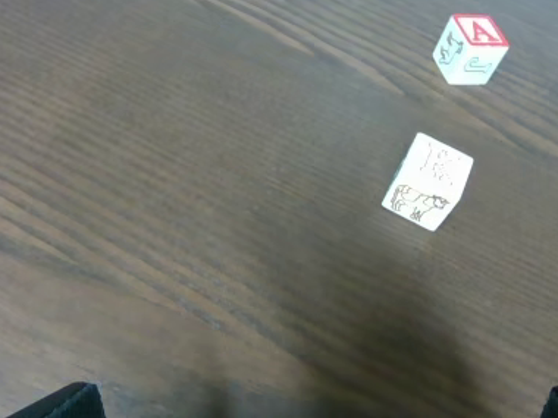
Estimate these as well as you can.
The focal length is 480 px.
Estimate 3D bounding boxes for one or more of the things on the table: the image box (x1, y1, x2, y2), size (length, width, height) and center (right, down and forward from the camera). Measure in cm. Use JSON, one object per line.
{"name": "white toy block", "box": [383, 133, 473, 230], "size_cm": [3.1, 3.0, 3.0], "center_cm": [7.1, -1.0, 23.0]}

